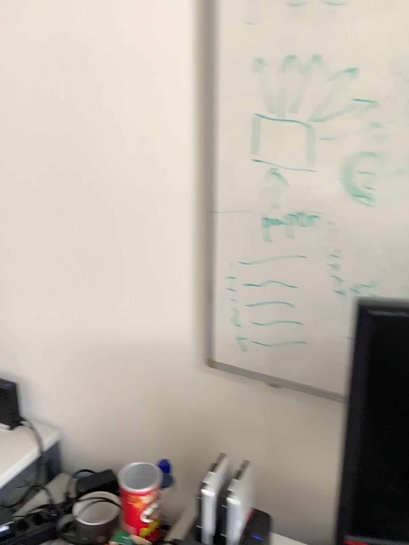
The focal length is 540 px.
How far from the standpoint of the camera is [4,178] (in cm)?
127

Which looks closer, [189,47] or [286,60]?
[286,60]

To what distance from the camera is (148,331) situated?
1.20m

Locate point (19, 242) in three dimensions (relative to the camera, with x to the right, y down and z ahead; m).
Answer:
(-0.44, -0.07, 1.30)

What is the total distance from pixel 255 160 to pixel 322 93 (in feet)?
0.52

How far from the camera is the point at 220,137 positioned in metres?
0.96

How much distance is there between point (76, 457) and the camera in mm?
1447

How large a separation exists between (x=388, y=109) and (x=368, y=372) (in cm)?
41

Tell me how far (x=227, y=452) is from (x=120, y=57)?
2.77 ft

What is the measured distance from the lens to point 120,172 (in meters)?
1.10

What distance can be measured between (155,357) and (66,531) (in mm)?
413

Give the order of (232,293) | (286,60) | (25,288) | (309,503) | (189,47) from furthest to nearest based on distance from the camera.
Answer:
1. (25,288)
2. (309,503)
3. (232,293)
4. (189,47)
5. (286,60)

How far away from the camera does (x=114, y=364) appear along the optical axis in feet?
4.19

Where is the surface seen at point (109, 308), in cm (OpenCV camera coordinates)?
(-21, 8, 123)

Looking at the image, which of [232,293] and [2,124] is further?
[2,124]

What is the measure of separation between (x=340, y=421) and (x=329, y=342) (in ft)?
0.52

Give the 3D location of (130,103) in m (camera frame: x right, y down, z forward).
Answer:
(-0.14, -0.33, 1.04)

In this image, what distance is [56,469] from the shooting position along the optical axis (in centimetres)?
150

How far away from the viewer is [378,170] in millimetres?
852

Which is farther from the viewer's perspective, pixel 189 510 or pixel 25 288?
pixel 25 288

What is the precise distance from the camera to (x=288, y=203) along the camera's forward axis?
0.94 m

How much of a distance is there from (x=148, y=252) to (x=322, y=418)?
478mm

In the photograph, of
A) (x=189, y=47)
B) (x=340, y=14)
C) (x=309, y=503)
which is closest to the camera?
(x=340, y=14)
